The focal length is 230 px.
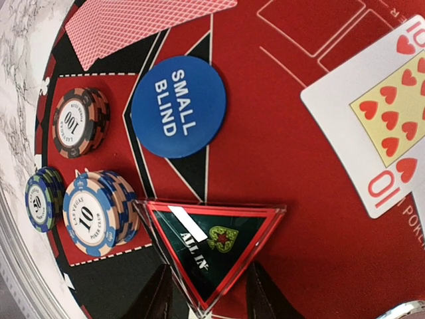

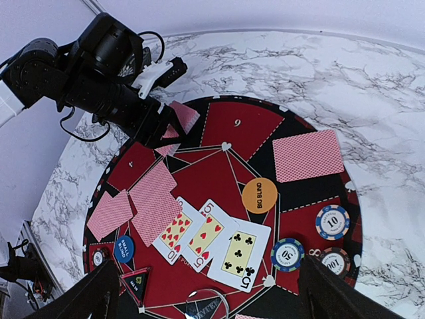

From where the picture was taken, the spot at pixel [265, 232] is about 272 mm away.
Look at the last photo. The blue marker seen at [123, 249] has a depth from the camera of 352 mm.
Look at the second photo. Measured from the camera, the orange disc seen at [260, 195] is 293 mm away.
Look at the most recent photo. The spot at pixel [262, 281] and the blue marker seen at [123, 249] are 235 mm apart.
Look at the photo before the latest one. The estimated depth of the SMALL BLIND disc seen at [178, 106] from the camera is 102 mm.
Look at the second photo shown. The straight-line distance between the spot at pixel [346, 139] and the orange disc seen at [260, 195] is 142 mm.
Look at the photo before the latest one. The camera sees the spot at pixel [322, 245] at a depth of 85 mm.
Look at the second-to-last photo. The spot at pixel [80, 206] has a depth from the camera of 101 mm.
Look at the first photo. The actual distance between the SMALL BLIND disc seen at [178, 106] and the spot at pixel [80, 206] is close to 69 mm.
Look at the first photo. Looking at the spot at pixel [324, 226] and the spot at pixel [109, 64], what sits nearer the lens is the spot at pixel [324, 226].
